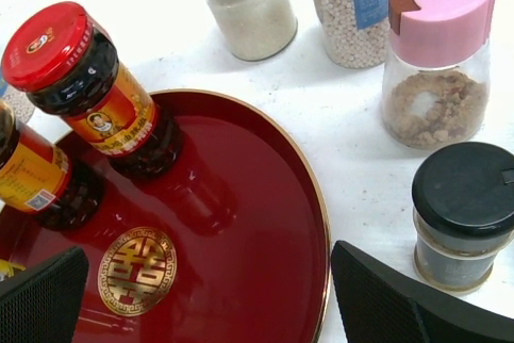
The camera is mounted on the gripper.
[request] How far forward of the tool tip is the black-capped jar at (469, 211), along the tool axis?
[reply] 1.4 centimetres
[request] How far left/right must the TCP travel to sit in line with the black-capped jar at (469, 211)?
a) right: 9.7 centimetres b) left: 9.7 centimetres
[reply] a) right: 9.7 centimetres
